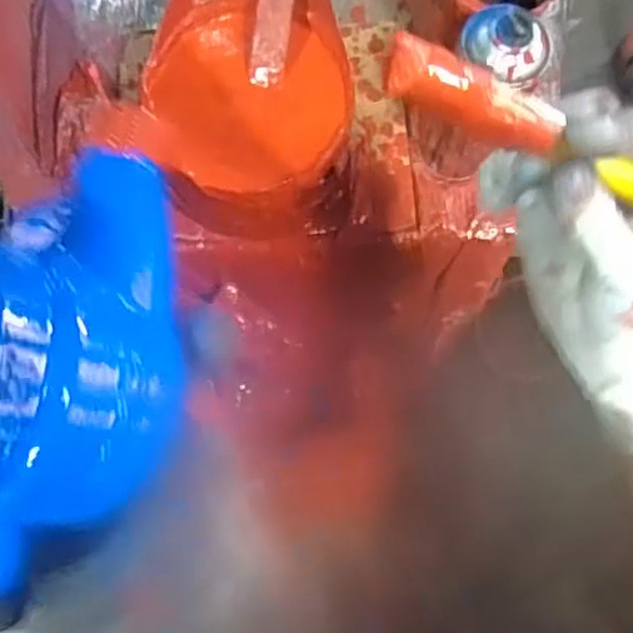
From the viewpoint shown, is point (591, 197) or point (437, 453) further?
point (437, 453)

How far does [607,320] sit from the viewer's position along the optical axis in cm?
30.9

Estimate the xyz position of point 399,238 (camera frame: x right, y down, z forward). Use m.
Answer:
(0.071, -0.067, 0.619)

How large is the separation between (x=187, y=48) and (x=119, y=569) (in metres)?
0.414

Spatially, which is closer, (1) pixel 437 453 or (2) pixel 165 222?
(2) pixel 165 222

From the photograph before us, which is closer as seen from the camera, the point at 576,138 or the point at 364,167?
the point at 576,138

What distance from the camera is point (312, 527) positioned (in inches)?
27.62

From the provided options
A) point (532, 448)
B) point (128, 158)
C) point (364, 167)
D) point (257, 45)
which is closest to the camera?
point (128, 158)

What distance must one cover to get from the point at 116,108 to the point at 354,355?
31.8 centimetres

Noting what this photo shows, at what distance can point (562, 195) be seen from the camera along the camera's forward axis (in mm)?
270

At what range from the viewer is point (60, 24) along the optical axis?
65.0 cm

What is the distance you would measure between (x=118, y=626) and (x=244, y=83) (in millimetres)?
407

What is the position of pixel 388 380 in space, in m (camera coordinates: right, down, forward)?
(0.071, 0.064, 0.713)

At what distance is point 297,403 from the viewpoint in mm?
722

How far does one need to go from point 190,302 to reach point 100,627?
42.9cm

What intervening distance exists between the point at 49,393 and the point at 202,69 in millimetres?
414

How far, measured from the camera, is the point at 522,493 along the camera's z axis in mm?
680

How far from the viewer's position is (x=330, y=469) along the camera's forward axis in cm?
72.1

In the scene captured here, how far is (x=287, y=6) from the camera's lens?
525 mm

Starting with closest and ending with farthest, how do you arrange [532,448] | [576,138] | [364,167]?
[576,138], [364,167], [532,448]

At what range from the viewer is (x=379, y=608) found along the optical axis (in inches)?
26.43

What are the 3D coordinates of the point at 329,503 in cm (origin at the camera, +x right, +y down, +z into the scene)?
(1.3, 18.5, 71.4)

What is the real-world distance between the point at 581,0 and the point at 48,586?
98.8cm
